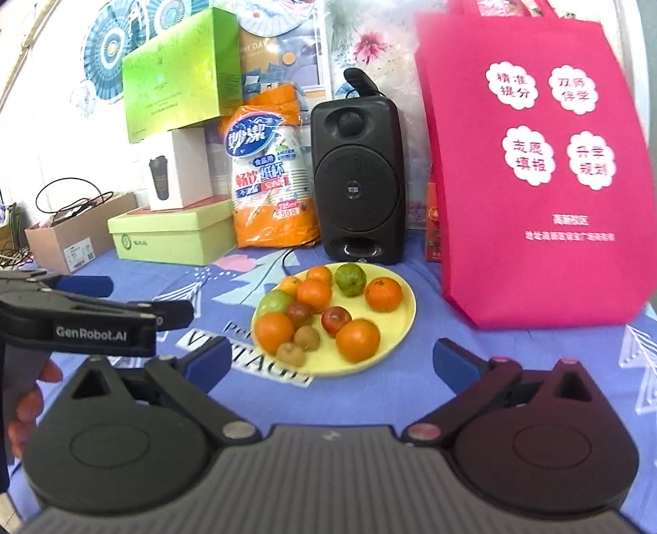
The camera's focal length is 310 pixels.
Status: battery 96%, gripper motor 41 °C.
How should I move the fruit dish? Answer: Keep it level and lift it slowly so the round fruit doesn't roll off.
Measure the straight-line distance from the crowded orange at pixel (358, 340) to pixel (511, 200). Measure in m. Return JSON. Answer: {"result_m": 0.226}
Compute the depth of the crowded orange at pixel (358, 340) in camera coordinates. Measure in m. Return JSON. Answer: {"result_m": 0.298}
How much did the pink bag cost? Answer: I can't tell the bag's price from the photo.
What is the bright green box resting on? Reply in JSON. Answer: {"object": "bright green box", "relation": "on", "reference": "white box"}
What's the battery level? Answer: The battery is at 96%.
